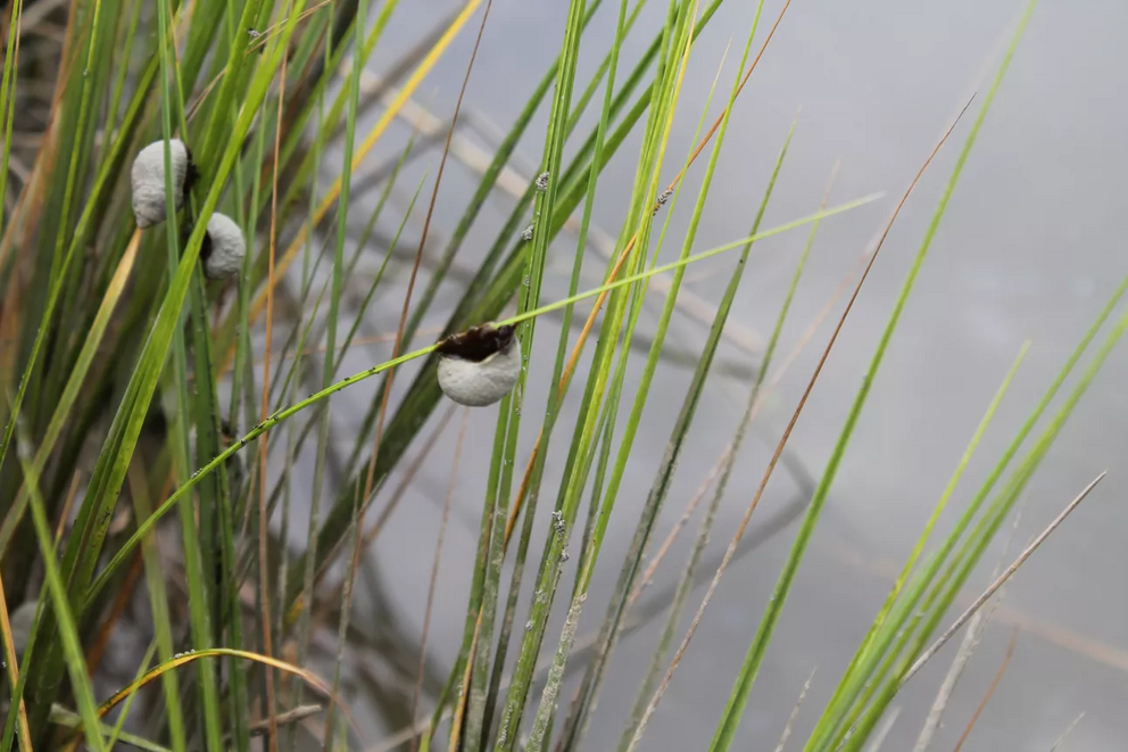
- I want to know how far the spot at 503,362 is from the camera.
a: 23.7cm b: 40.9cm
- a: 23.7cm
- Give me the direct distance from the spot at 503,362 to the blade of marsh grass at 415,354.
a: 1.9cm b: 5.7cm c: 9.7cm d: 3.3cm
- a: 1.9cm
- Find the depth of the blade of marsh grass at 415,354.
a: 11.6cm b: 23.1cm
- b: 23.1cm
